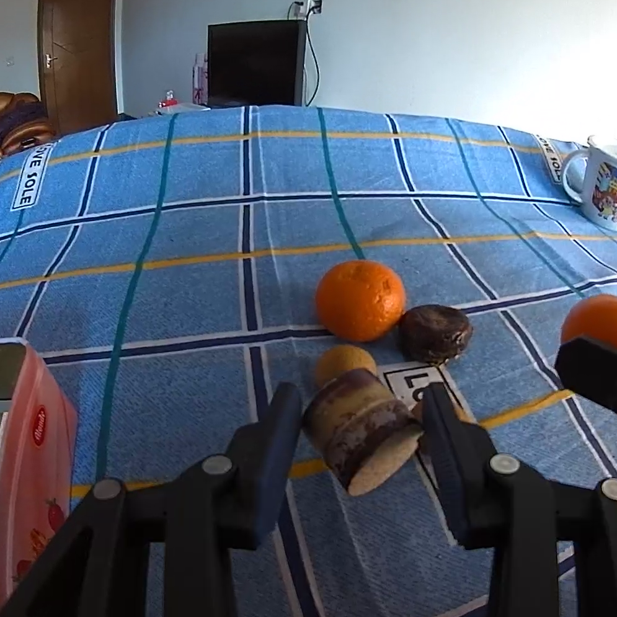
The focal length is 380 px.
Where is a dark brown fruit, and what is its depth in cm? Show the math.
Pixel: (435, 333)
Opposite edges: (397, 328), (470, 340)
Apparent size = sqrt((470 - 397)**2 + (340 - 328)**2) = 74 px
True size ~ 3.8 cm
Depth = focal length * true size / apparent size = 380 * 3.8 / 74 = 19.5 cm
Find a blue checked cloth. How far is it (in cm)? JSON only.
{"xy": [185, 219], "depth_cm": 27.7}
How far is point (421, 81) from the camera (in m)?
1.202
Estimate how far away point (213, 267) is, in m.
0.235
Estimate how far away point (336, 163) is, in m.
0.346
